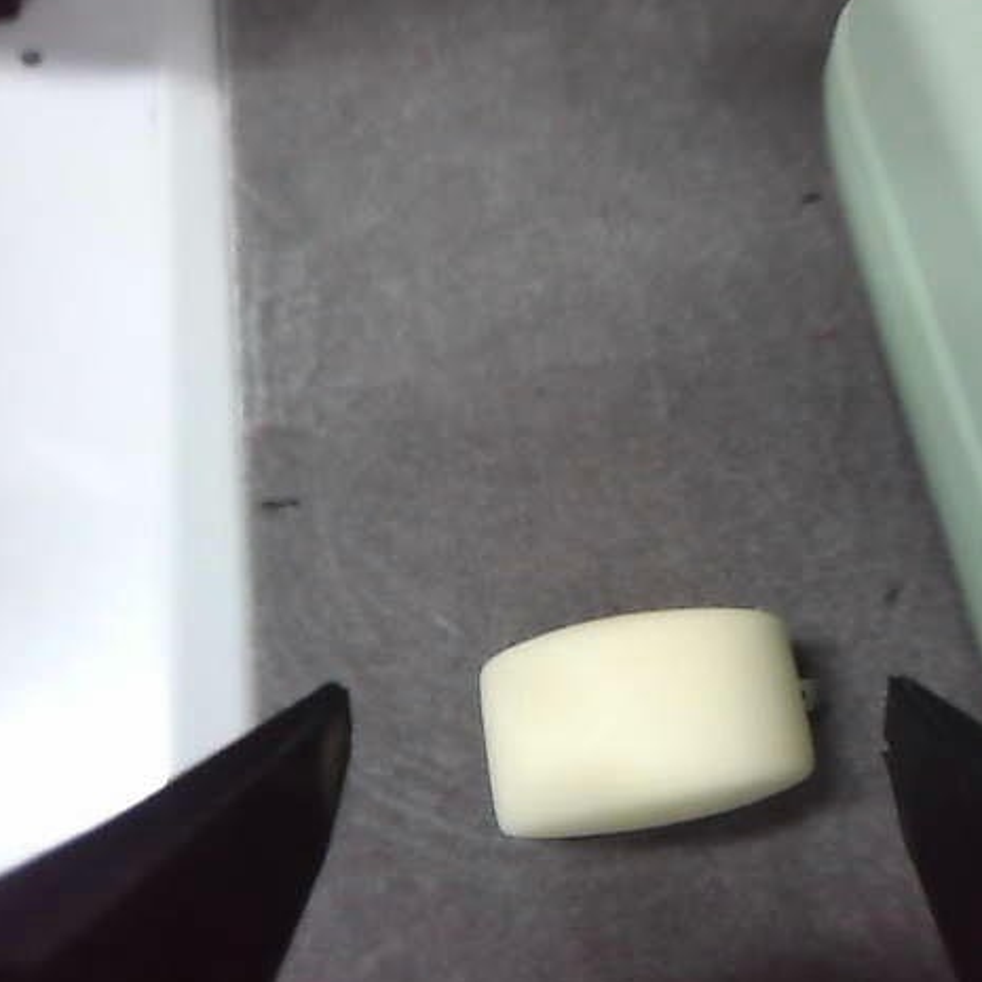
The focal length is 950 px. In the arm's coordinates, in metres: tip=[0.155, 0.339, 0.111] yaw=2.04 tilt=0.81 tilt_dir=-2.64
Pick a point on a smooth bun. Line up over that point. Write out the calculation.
Smooth bun: pixel (647, 721)
Going straight down, the gripper lands at: (628, 767)
Gap right in the picture ≈ 0.003 m
Gap up in the picture ≈ 0.008 m
Picture right, in the arm's axes = (cos(yaw), sin(yaw)) = (cos(2.04), sin(2.04)) = (-0.452, 0.892)
Picture up, in the arm's axes = (-sin(yaw), cos(yaw)) = (-0.892, -0.452)
Move = gap right × picture right + gap up × picture up = 0.003 × (-0.452, 0.892) + 0.008 × (-0.892, -0.452) = (-0.008, -0.001) m
Goal = tip + move = (0.155, 0.339) + (-0.008, -0.001) = (0.147, 0.338) m
Length of the move = √((-0.008)² + (-0.001)²) = 0.008 m
Lined up before moving (within 0.02 m)? 0.008 < 0.02, so yes
